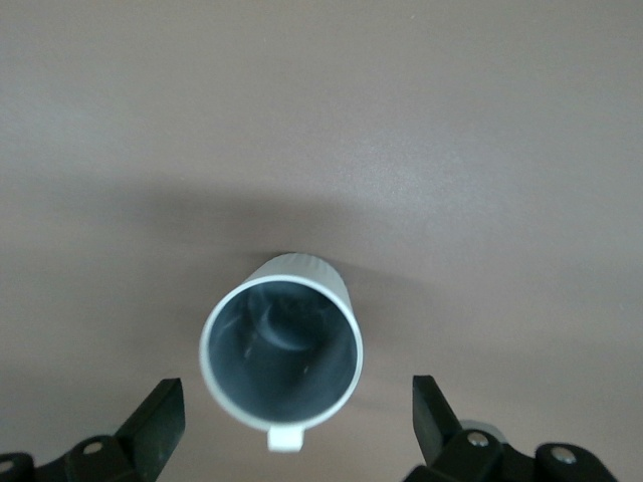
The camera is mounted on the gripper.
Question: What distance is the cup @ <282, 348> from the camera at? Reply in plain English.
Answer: It's about 273 mm away.

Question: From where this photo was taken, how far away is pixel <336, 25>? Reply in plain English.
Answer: Its depth is about 262 mm.

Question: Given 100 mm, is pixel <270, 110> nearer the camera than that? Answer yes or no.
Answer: No

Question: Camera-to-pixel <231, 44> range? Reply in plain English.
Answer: Looks like 265 mm.

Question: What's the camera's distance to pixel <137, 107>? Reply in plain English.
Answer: Looks like 272 mm.

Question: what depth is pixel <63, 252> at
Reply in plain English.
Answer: It's 287 mm away.

